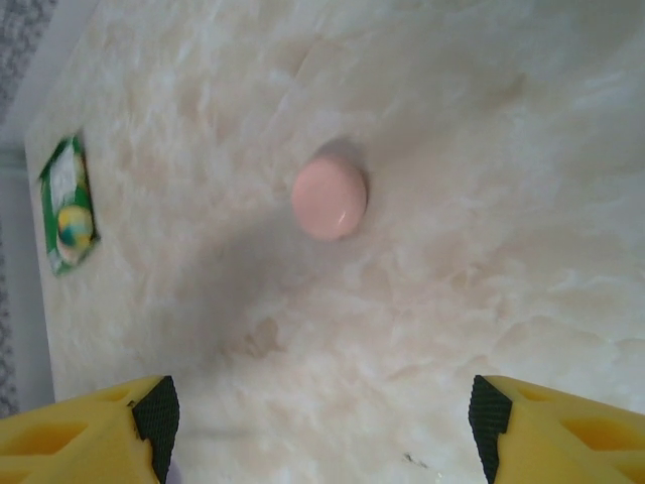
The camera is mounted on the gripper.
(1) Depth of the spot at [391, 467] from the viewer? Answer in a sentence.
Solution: From where the picture was taken, the spot at [391, 467] is about 8.7 in away.
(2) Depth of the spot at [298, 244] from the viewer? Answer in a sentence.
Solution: From where the picture was taken, the spot at [298, 244] is about 10.4 in away.
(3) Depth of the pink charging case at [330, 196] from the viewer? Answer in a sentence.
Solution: From where the picture was taken, the pink charging case at [330, 196] is about 8.7 in away.
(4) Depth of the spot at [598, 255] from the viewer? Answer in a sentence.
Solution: From where the picture was taken, the spot at [598, 255] is about 6.2 in away.
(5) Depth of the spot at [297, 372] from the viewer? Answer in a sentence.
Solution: From where the picture was taken, the spot at [297, 372] is about 10.5 in away.
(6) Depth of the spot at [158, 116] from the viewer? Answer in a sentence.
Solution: From where the picture was taken, the spot at [158, 116] is about 14.9 in away.
